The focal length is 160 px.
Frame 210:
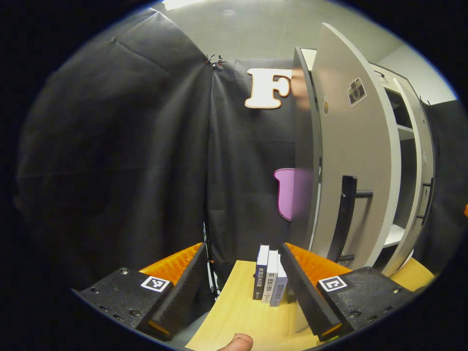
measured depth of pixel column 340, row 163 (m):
0.23
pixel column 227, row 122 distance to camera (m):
0.72
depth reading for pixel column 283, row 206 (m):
0.70
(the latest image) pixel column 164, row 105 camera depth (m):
0.41
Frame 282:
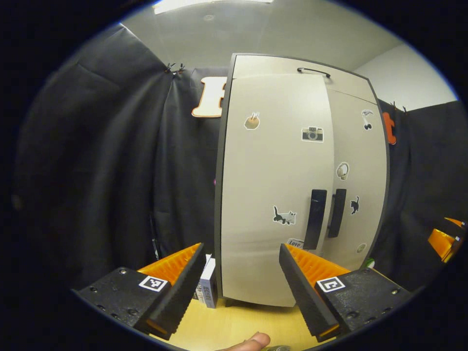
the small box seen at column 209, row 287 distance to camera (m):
0.40
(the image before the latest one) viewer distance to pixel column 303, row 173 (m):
0.46
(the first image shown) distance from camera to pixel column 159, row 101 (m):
0.39
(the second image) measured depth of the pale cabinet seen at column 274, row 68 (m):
0.36
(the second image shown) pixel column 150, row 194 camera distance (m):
0.69
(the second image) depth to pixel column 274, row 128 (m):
0.35
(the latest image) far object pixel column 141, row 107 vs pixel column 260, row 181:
pixel column 141, row 107
